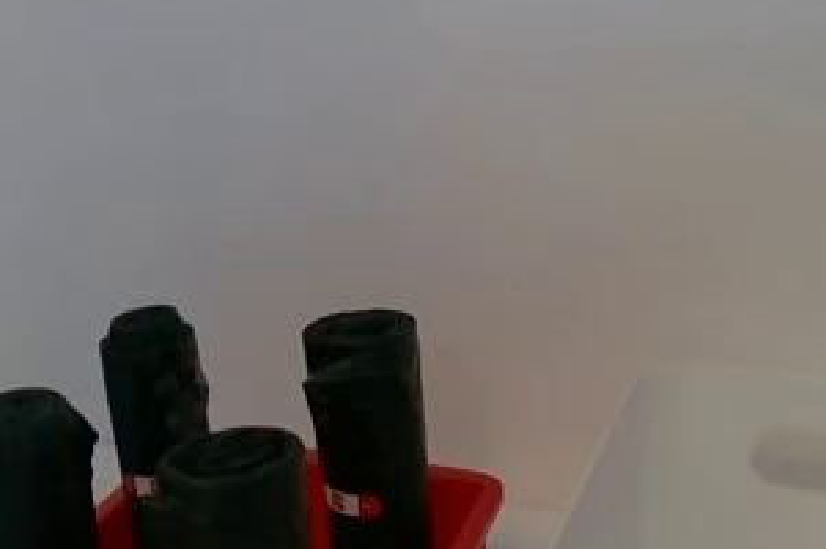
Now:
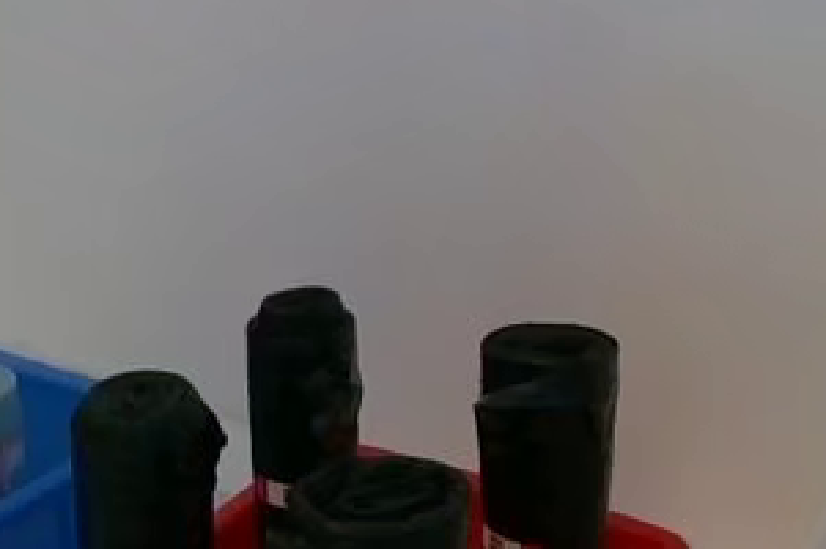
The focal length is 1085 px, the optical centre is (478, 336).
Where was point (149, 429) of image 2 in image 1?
[31, 434]
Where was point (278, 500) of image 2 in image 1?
[146, 491]
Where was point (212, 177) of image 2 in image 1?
[45, 219]
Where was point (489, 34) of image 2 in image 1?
[283, 70]
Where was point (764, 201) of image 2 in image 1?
[531, 190]
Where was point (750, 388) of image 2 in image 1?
[542, 348]
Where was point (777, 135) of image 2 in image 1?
[535, 134]
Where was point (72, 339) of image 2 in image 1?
out of view
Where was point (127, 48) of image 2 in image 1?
out of view
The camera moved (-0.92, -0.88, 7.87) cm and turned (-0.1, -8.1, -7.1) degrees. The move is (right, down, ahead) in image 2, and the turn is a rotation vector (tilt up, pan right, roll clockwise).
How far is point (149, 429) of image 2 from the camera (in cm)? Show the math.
In image 1: (31, 434)
Lens distortion: small
Corrected for the turn = (31, 434) rotated by (0.1, 8.1, 7.1) degrees = (193, 383)
Shift in y = 383 - 429 = -46 px
Pixels from centre = 383 - 336 = 47 px
Depth = (focal length * move down - pixels from centre * move ahead) / shift = (1085 * (-0.88) - 47 * 7.87) / (-46) = (-954.8 - 369.89) / (-46) = -1324.69 / (-46) = 28.8 cm
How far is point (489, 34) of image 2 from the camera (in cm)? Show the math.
In image 1: (283, 70)
Lens distortion: small
Corrected for the turn = (283, 70) rotated by (0.1, 8.1, 7.1) degrees = (472, 59)
Shift in y = 59 - 34 = 25 px
Pixels from centre = 59 - 336 = -277 px
Depth = (focal length * move down - pixels from centre * move ahead) / shift = (1085 * (-0.88) - (-277) * 7.87) / 25 = (-954.8 - (-2179.99)) / 25 = 1225.19 / 25 = 49.0 cm
